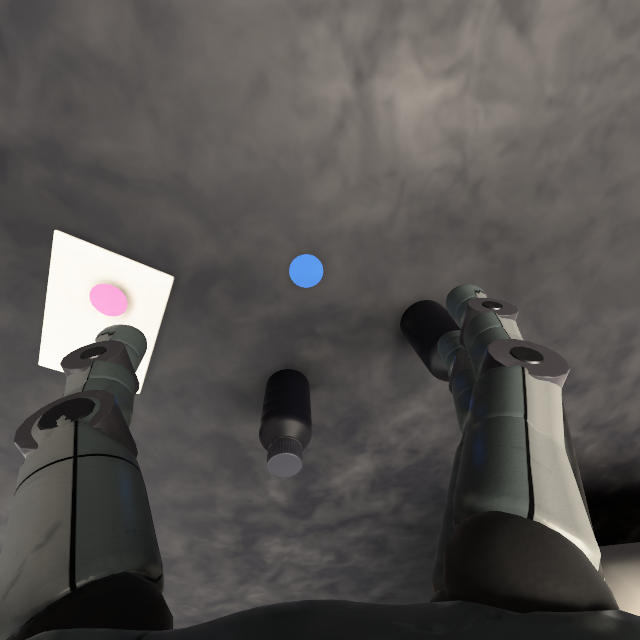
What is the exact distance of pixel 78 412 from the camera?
0.231 ft

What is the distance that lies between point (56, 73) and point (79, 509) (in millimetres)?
232

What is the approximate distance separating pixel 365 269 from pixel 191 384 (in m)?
0.18

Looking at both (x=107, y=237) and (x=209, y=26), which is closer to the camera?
(x=209, y=26)

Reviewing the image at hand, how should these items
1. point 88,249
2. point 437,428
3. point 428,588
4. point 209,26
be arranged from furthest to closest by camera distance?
point 428,588 > point 437,428 > point 88,249 > point 209,26

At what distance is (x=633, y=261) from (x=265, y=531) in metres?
0.47

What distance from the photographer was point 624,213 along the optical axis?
22.0 centimetres

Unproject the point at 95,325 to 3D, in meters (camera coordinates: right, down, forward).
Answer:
(-0.176, 0.004, 0.223)

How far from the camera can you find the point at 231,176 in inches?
7.45

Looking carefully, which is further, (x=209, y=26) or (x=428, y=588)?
(x=428, y=588)

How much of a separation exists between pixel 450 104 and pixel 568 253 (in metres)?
0.15

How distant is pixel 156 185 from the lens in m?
0.19

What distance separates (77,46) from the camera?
0.514 ft

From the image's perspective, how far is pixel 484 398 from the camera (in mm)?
62

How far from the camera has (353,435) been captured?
0.30 m

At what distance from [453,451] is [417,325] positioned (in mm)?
197

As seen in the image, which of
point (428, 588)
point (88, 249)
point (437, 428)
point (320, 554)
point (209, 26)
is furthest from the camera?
point (428, 588)

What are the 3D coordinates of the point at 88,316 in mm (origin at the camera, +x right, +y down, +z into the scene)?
(-179, -3, 220)

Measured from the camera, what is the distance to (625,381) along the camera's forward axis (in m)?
0.30

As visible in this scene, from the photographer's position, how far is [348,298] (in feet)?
0.76

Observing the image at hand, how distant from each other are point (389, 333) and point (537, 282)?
0.13 meters

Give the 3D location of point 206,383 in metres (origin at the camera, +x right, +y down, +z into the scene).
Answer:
(-0.103, 0.058, 0.258)

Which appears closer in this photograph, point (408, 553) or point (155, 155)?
point (155, 155)
